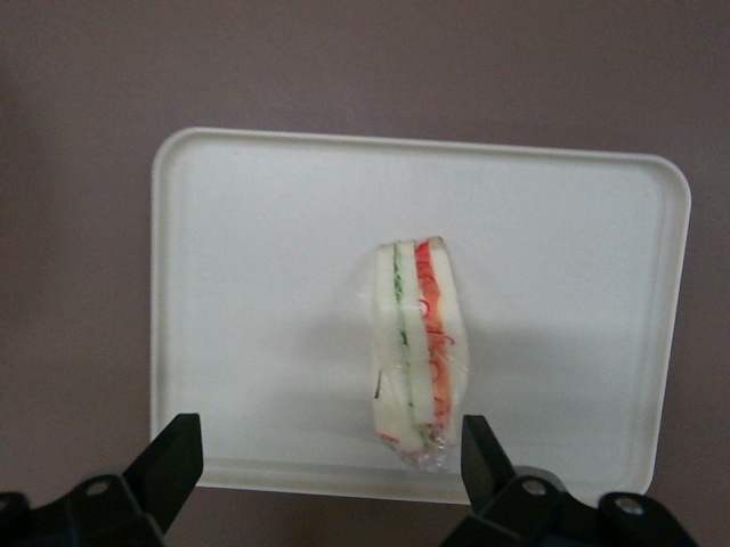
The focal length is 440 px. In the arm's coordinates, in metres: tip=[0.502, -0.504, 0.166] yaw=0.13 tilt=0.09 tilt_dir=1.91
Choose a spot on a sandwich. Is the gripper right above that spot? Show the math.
Sandwich: pixel (416, 348)
Where the gripper would land: (354, 331)
Gap right in the picture ≈ 0.040 m
Gap up in the picture ≈ 0.000 m
Picture right, in the arm's axes = (cos(yaw), sin(yaw)) = (cos(0.13), sin(0.13)) = (0.992, 0.130)
Picture up, in the arm's axes = (-sin(yaw), cos(yaw)) = (-0.130, 0.992)
Move = gap right · picture right + gap up · picture up = 0.040 · (0.992, 0.130) + 0.000 · (-0.130, 0.992) = (0.040, 0.005) m
New position = tip + move = (0.502, -0.504) + (0.040, 0.005) = (0.542, -0.499) m
Distance to move = √(0.040² + 0.005²) = 0.040 m
Lined up (within 0.02 m)? 0.040 ≥ 0.02, so no
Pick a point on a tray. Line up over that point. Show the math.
Tray: pixel (251, 285)
Where the gripper would land: (354, 331)
Gap right in the picture ≈ -0.076 m
Gap up in the picture ≈ 0.035 m
Picture right, in the arm's axes = (cos(yaw), sin(yaw)) = (cos(0.13), sin(0.13)) = (0.992, 0.130)
Picture up, in the arm's axes = (-sin(yaw), cos(yaw)) = (-0.130, 0.992)
Move = gap right · picture right + gap up · picture up = -0.076 · (0.992, 0.130) + 0.035 · (-0.130, 0.992) = (-0.080, 0.025) m
New position = tip + move = (0.502, -0.504) + (-0.080, 0.025) = (0.422, -0.479) m
Distance to move = √((-0.080)² + 0.025²) = 0.084 m
Already lined up (within 0.02 m)? 0.084 ≥ 0.02, so no
